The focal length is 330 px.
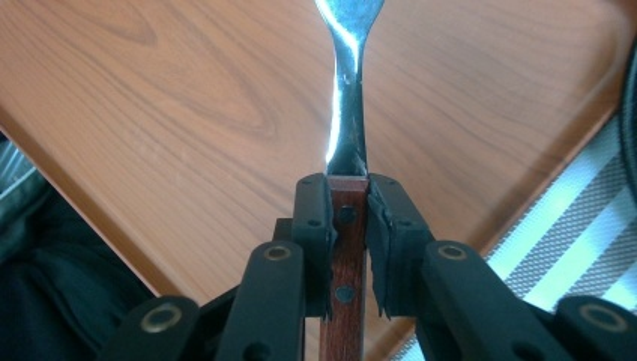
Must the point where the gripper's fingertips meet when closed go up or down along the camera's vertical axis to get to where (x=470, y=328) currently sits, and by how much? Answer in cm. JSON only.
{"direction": "down", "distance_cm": 1.7}

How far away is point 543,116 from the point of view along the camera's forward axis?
15.2 cm

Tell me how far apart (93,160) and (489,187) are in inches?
9.74

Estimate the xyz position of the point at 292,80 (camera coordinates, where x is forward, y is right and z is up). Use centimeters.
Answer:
(18.6, -1.5, 5.7)

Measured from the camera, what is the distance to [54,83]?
23.4cm

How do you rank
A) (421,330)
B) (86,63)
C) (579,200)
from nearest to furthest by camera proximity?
(421,330)
(579,200)
(86,63)

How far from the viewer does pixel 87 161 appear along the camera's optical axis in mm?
225

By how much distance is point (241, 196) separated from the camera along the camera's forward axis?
0.637 ft

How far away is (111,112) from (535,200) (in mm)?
258

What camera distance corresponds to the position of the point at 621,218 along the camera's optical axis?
5.73 inches

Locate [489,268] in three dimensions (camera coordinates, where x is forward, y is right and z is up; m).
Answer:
(0.065, 0.034, -0.018)

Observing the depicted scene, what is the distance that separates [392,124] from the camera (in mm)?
171

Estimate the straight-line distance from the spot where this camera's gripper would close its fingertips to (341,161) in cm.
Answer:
1.9

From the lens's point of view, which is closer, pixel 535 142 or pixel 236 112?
pixel 535 142

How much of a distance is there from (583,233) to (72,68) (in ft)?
1.064

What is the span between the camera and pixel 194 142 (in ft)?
0.666

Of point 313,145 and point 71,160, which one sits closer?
point 313,145

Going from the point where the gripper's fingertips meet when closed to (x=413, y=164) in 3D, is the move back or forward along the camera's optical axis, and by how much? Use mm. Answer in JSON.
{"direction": "forward", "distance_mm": 56}

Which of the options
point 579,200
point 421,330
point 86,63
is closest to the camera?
point 421,330

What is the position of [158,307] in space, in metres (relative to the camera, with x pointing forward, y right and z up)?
(0.057, -0.028, -0.022)

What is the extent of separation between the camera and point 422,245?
75mm

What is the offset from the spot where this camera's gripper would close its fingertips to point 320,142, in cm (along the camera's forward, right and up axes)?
(6.9, -0.7, 2.8)

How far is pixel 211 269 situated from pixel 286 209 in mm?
62

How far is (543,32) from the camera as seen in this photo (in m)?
0.153

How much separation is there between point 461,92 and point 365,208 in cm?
10.3

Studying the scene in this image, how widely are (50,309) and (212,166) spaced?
0.225 meters

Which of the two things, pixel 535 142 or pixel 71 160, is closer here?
pixel 535 142
